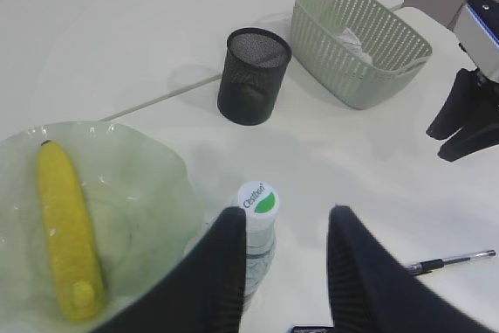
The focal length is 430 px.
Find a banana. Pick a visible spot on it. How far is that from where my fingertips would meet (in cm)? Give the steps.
Where the fingertips would meet: at (287, 238), depth ≈ 12.0 cm
Banana: at (65, 231), depth ≈ 38.2 cm
Forward = object depth - fingertip depth = 38.2 - 12.0 = 26.2 cm
Right of the fingertips ≈ -19.1 cm
Down from the fingertips ≈ 6.2 cm
Straight-line distance = √(forward² + right² + down²) = √(26.2² + (-19.1)² + 6.2²) = 33.0 cm
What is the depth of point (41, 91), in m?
0.54
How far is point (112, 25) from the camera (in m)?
0.66
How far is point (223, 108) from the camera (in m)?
0.58
